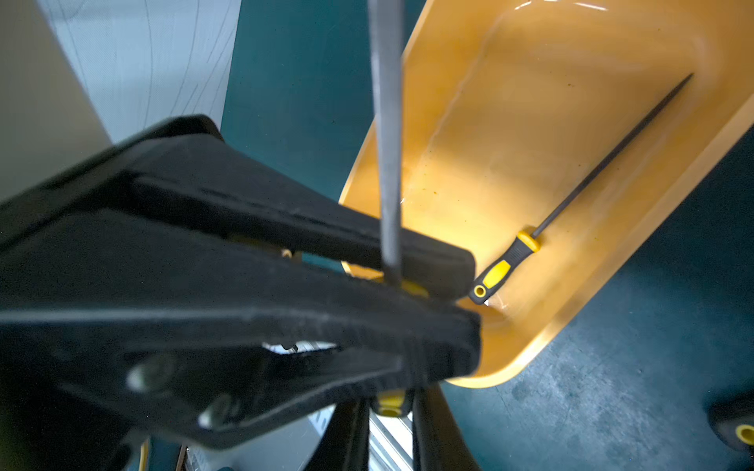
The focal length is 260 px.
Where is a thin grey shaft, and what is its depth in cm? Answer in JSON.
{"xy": [645, 121], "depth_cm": 15.6}
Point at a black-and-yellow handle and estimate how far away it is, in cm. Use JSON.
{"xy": [524, 246], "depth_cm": 19.2}
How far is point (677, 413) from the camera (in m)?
0.15
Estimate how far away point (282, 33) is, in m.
0.37
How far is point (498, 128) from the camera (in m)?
0.20
